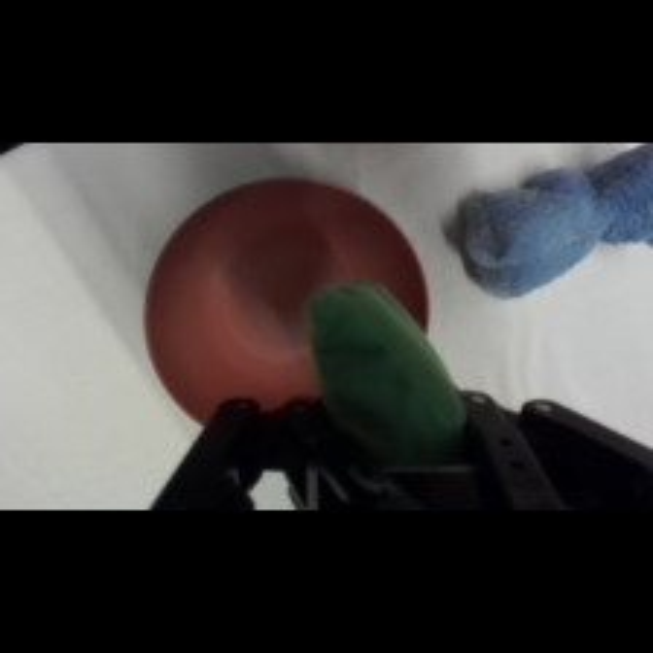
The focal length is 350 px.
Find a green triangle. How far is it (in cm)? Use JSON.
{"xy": [386, 371], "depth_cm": 11.4}
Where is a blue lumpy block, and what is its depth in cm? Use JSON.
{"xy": [546, 234], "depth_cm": 23.1}
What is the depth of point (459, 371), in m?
0.32
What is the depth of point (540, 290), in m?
0.30
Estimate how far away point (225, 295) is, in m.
0.26
